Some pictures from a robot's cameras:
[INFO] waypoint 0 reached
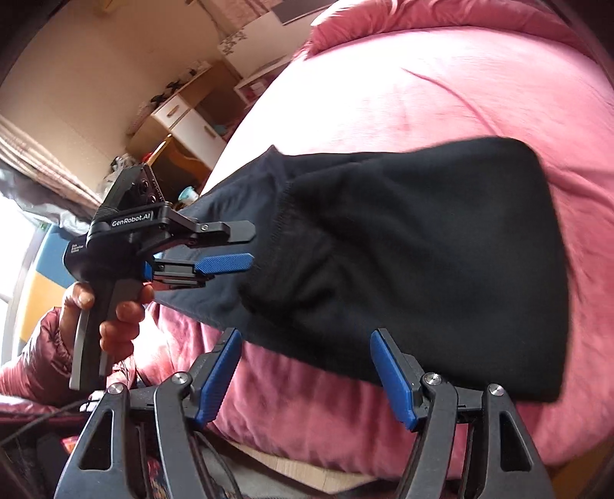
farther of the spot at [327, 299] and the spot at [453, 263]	The spot at [327, 299]
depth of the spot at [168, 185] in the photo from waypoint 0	139.1 centimeters
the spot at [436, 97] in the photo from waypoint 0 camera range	23.1 centimeters
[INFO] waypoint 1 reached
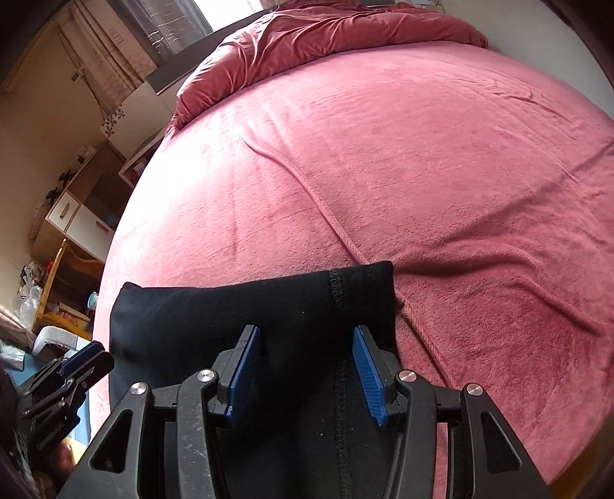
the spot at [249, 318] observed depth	13.0 centimeters
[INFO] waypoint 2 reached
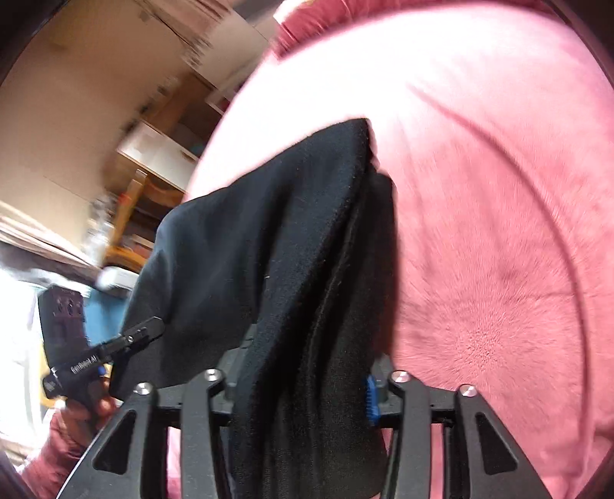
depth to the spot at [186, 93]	129.0 centimeters
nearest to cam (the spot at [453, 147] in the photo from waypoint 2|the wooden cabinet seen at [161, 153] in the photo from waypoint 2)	The spot at [453, 147] in the photo from waypoint 2
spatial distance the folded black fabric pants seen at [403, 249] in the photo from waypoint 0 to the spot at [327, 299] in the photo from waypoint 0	6.9 centimeters
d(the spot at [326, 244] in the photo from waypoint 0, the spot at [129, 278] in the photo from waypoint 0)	16.7 centimeters
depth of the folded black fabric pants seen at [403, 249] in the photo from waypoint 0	16.5 centimeters
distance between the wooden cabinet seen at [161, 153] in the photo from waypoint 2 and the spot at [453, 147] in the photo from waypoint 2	147.5 centimeters
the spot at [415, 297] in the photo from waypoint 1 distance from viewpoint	15.7 centimeters
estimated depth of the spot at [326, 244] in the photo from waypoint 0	20.0 centimeters
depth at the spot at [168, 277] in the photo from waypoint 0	19.3 centimeters
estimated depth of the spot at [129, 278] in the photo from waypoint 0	14.8 centimeters
